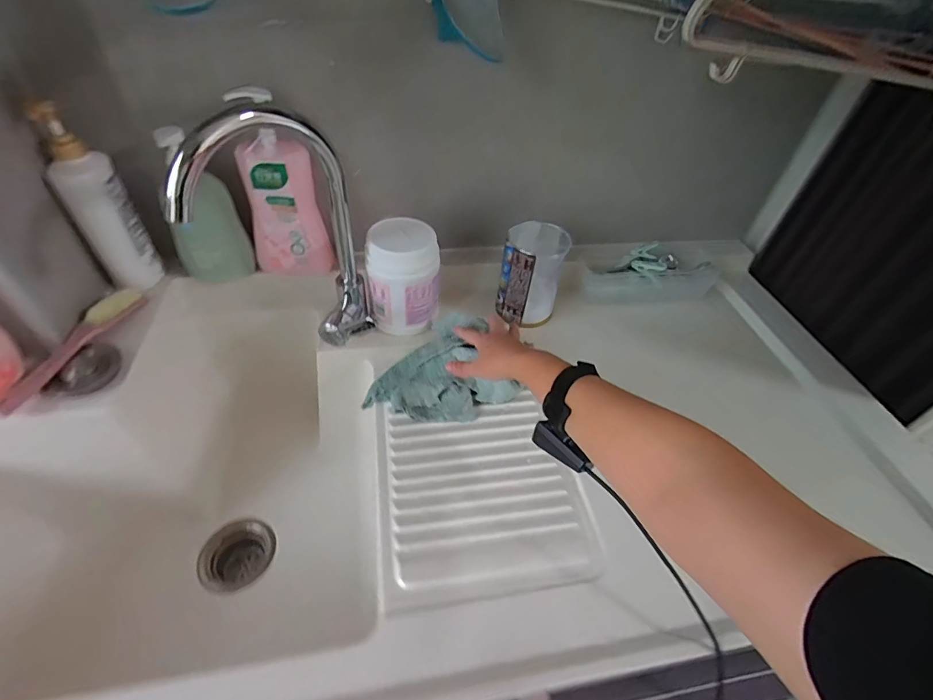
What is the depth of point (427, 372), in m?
0.596
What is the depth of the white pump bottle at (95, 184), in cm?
58.2
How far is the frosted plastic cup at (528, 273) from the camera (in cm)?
72.2
